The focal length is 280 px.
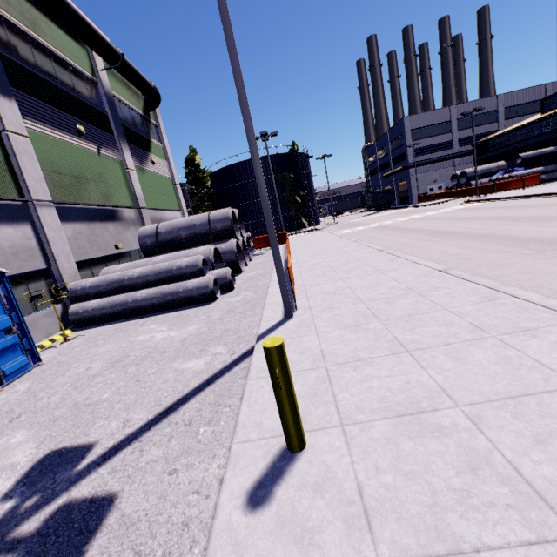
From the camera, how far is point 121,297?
35.0 ft

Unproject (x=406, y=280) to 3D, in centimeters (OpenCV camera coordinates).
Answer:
(349, 6, 756)

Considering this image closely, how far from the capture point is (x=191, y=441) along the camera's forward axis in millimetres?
3527

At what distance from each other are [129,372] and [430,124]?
6034cm

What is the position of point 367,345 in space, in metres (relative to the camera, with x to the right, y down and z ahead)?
(1.49, 1.11, 4.65)

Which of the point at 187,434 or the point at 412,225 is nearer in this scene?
the point at 187,434

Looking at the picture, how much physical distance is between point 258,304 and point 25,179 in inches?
395

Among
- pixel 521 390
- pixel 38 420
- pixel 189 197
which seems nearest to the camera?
pixel 521 390

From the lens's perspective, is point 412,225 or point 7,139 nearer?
point 7,139

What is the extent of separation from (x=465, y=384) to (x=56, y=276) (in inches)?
538

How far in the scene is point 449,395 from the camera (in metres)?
3.16

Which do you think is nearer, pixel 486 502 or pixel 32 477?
pixel 486 502

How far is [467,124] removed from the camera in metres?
49.2

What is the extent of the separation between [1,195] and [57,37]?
1036 cm

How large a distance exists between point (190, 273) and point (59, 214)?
6.57m

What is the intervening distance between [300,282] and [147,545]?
8.08m

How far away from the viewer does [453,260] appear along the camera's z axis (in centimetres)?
947

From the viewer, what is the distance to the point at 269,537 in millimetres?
2135

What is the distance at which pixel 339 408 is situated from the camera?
10.9ft

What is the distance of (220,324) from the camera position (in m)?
7.79

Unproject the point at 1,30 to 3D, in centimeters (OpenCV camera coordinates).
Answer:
(-1101, -984, 1106)

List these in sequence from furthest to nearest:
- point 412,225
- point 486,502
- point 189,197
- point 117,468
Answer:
point 189,197
point 412,225
point 117,468
point 486,502

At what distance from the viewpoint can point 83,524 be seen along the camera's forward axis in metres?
2.73
